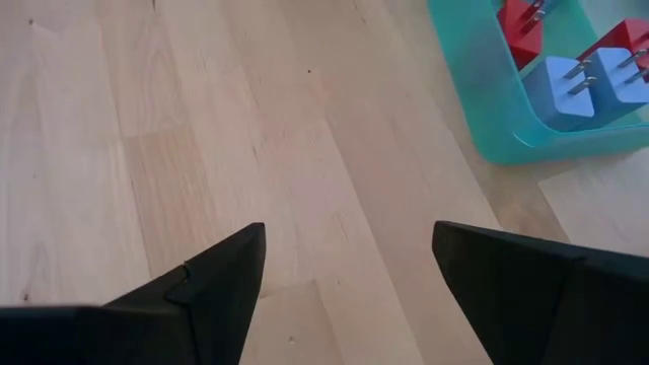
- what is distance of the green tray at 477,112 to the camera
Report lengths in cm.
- ~25.0 centimeters.
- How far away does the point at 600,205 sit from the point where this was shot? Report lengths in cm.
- ~25.7 centimeters.
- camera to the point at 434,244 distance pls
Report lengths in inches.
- ~4.3 inches.
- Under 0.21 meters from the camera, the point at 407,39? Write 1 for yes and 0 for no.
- 0
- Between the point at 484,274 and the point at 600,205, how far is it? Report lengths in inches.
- ~9.9 inches.
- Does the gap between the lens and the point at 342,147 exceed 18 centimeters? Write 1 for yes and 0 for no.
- 1
